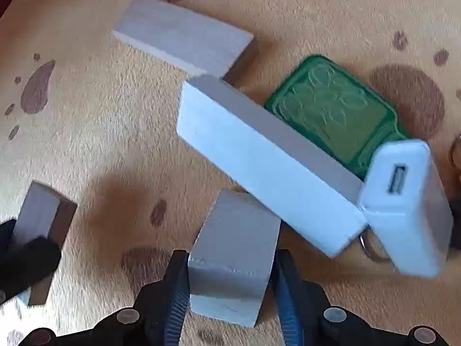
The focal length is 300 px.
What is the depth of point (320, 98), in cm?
11.9
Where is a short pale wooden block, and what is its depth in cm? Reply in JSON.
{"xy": [234, 256], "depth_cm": 10.9}
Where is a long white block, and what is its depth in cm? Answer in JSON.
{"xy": [266, 167], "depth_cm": 11.3}
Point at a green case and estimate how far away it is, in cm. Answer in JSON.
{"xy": [335, 113], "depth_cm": 11.6}
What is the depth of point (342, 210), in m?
0.10
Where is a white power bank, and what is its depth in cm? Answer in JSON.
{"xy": [409, 202], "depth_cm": 7.6}
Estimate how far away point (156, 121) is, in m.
0.15
